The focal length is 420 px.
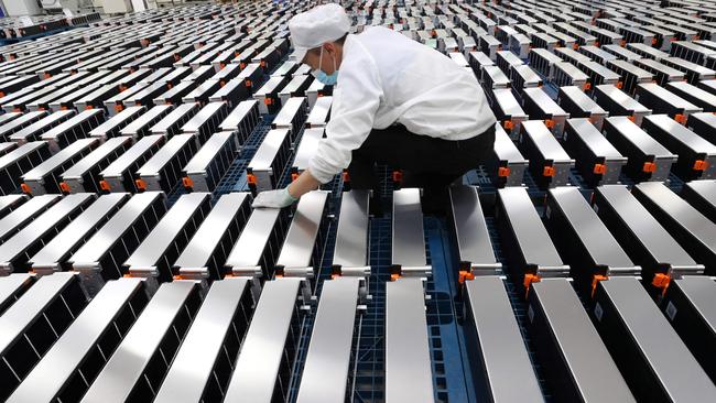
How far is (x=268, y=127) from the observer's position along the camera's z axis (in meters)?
5.80

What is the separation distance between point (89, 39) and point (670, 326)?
14911 mm

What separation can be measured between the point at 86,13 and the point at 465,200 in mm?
21789

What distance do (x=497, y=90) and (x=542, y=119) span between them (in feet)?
2.98

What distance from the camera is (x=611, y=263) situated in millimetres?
2381

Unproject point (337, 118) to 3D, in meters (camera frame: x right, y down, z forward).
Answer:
(-0.12, -0.50, 2.54)

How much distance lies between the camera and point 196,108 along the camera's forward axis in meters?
5.73

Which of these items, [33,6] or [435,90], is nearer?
[435,90]

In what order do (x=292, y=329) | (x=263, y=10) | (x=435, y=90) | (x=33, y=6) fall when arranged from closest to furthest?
(x=292, y=329) → (x=435, y=90) → (x=263, y=10) → (x=33, y=6)

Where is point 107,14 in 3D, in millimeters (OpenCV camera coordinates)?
(-11430, -8516, 19250)

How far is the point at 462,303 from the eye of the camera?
2.57 metres

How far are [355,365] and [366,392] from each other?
7.4 inches

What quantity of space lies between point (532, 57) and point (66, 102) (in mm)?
7729

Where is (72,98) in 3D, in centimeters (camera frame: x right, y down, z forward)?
(-431, -155, 636)

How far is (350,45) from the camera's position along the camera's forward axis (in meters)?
2.62

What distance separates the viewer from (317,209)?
3.11m

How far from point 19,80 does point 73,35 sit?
21.2ft

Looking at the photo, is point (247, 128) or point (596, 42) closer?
point (247, 128)

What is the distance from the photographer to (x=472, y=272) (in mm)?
2465

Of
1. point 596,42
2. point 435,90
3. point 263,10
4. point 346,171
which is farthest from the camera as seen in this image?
point 263,10

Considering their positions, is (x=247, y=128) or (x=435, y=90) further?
(x=247, y=128)

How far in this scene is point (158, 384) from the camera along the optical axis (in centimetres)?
210

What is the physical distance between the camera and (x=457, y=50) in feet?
27.2
